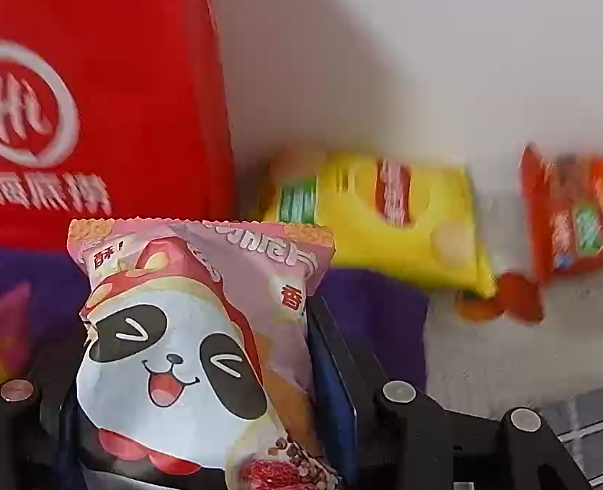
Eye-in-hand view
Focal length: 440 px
> From the camera, how far is the surface at (420, 293)? Give it in cm.
About 29.6 cm
> How far away does the surface at (253, 327) sit from the point where this was shot? Give it in cm.
About 9.3 cm
> Point to a yellow chip bag.
(386, 213)
